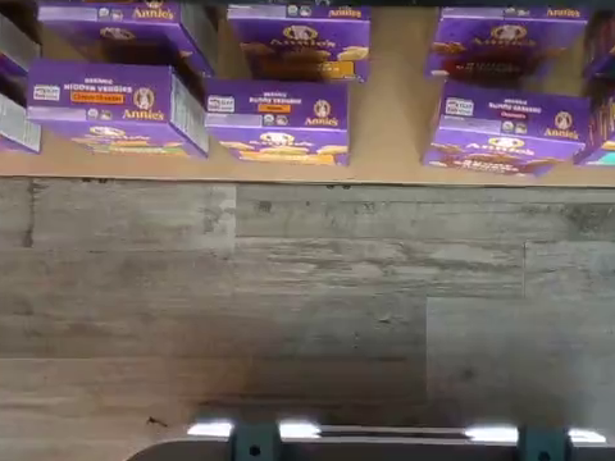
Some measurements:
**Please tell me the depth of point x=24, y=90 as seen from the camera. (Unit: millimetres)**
947

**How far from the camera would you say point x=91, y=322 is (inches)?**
39.5

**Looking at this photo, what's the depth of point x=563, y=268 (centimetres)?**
96.5

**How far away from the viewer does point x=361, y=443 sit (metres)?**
0.649

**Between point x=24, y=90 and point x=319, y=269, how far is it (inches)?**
16.5

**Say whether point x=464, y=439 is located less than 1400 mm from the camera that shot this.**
Yes

